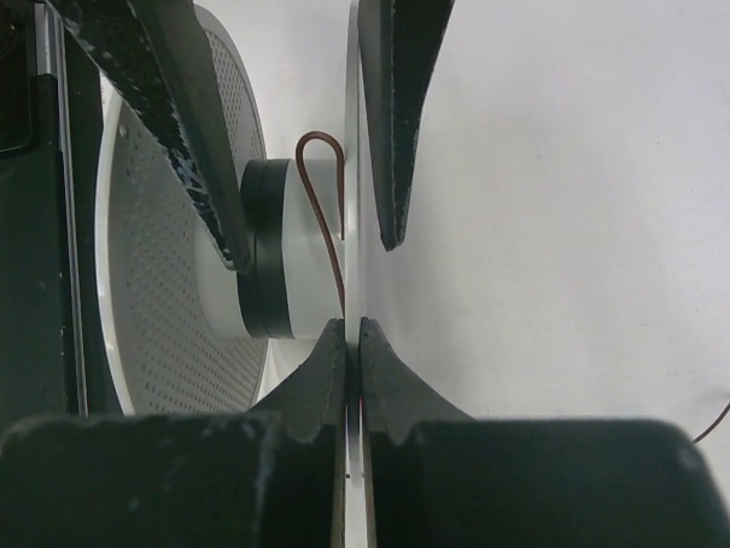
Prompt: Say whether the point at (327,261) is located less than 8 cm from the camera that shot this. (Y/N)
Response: N.

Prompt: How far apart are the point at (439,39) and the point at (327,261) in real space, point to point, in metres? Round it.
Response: 0.09 m.

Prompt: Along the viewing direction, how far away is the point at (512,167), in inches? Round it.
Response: 13 in.

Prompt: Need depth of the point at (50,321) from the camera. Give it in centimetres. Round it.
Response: 31 cm.

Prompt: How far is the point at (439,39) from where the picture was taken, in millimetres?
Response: 95 mm.

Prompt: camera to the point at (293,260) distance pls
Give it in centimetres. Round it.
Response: 17 cm.

